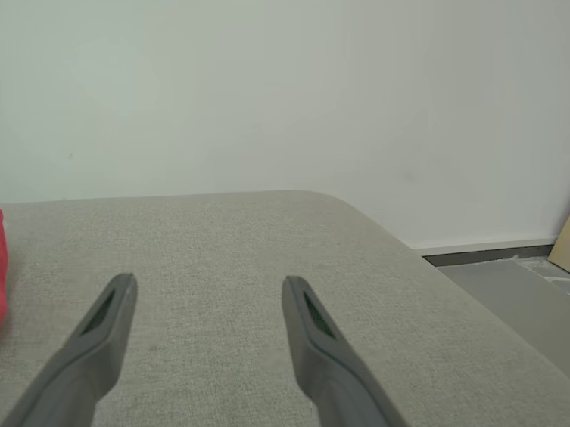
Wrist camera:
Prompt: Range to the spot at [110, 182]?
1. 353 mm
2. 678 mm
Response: 2

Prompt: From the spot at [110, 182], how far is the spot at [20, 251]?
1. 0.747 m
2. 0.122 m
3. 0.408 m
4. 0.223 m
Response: 3

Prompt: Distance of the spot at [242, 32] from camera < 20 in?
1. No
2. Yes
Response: 1

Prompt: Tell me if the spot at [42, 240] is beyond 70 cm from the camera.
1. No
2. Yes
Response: 1

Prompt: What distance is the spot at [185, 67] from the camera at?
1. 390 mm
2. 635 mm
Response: 2

